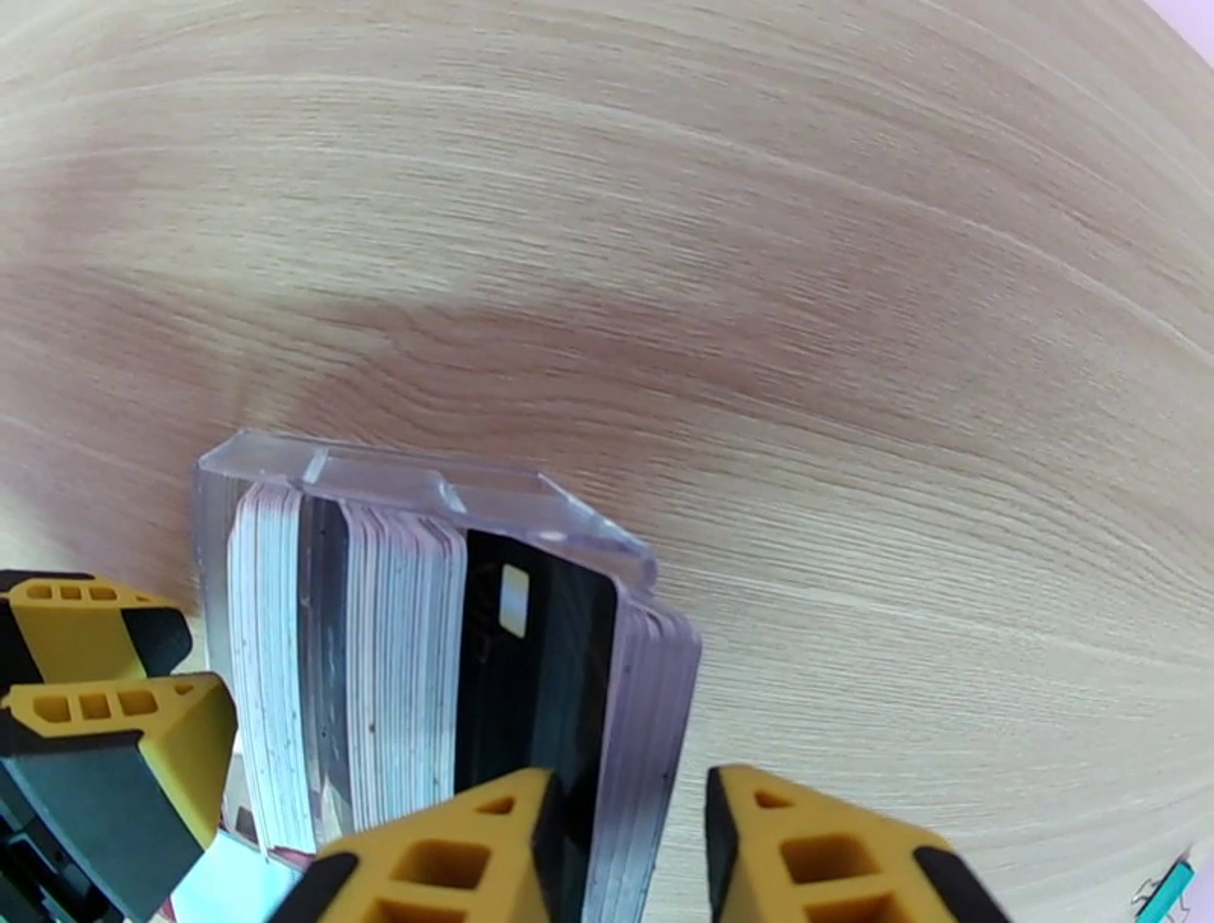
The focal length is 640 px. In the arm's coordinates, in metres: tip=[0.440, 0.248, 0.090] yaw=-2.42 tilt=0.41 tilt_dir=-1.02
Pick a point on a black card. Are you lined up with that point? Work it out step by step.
Black card: at (531, 683)
Going straight down, the gripper lands at: (641, 794)
Error right in the picture ≈ -0.017 m
Error up in the picture ≈ 0.015 m
Picture right, in the arm's axes = (cos(yaw), sin(yaw)) = (cos(-2.42), sin(-2.42)) = (-0.751, -0.661)
Picture up, in the arm's axes = (-sin(yaw), cos(yaw)) = (0.661, -0.751)
Move = error right · picture right + error up · picture up = -0.017 · (-0.751, -0.661) + 0.015 · (0.661, -0.751) = (0.023, 0.000) m
Target = tip + move = (0.440, 0.248) + (0.023, 0.000) = (0.463, 0.248) m
Distance to move = √(0.023² + 0.000²) = 0.023 m
Lined up (within 0.02 m)? 0.023 ≥ 0.02, so no
